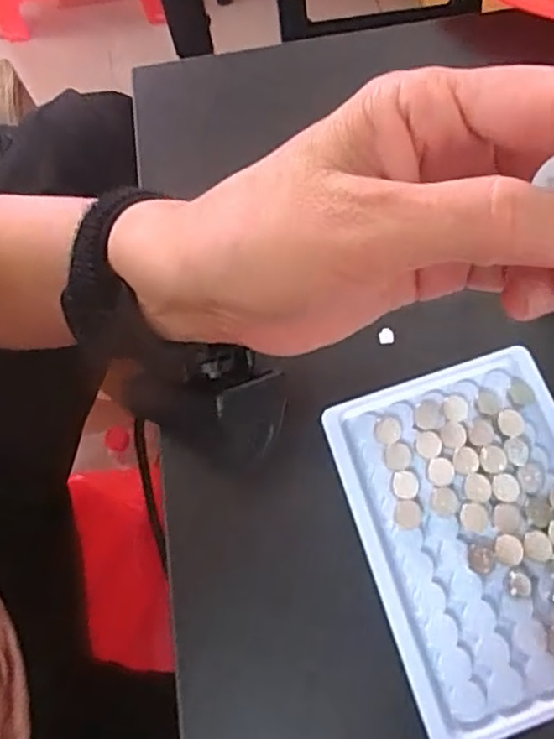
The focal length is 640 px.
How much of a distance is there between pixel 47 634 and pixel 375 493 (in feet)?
1.063

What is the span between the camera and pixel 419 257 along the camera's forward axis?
151mm

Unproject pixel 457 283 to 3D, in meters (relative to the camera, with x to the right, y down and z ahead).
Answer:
(0.056, -0.028, 0.195)

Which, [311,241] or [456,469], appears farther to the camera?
[456,469]

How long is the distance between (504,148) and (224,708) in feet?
1.618

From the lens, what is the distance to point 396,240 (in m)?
0.146

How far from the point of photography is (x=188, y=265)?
0.172 m

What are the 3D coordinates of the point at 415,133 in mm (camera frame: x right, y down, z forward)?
(36, -61, 155)

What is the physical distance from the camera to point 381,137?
15.7 cm

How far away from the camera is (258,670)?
54.2cm

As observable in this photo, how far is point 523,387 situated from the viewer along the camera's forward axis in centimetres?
28.9

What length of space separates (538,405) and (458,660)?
0.347 feet

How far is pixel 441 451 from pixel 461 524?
2.9 centimetres

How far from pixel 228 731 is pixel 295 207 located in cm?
48.0

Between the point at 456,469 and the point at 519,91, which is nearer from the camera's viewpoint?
the point at 519,91

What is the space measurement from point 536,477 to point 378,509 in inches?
2.63

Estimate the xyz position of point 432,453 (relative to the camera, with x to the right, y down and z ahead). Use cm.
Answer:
(6.7, 3.2, 28.1)

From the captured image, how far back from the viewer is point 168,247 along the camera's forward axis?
0.587ft

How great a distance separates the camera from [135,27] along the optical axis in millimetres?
1245

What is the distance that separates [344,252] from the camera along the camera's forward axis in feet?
0.492
